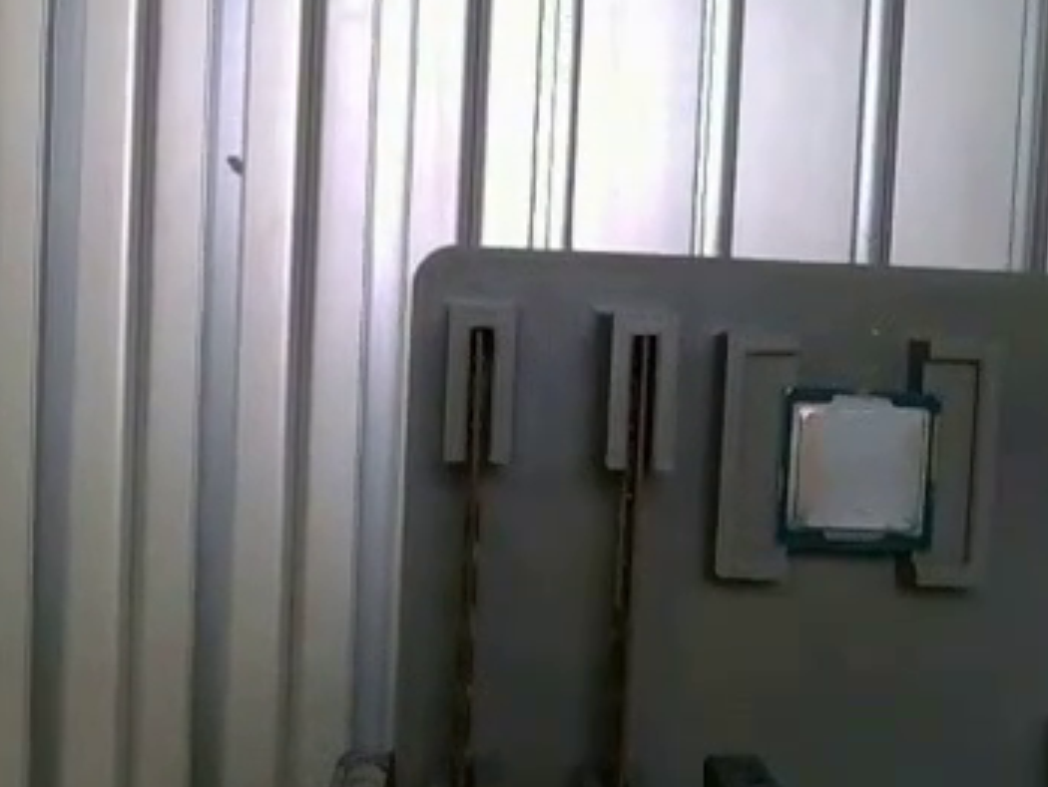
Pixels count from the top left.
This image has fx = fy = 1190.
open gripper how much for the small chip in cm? Roughly 3 cm
